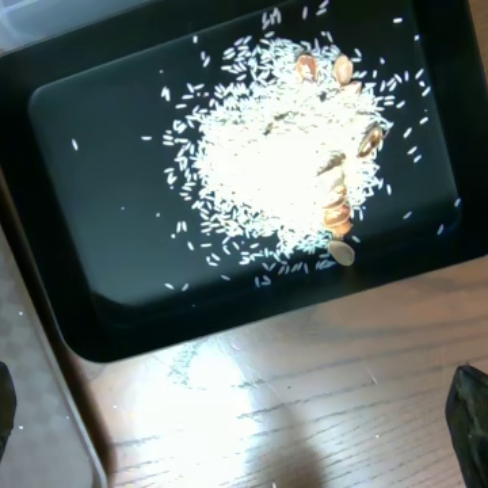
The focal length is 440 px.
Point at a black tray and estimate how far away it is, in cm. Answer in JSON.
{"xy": [71, 88], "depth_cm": 28.1}
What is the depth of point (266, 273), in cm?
29.3
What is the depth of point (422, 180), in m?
0.282
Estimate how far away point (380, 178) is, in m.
0.281
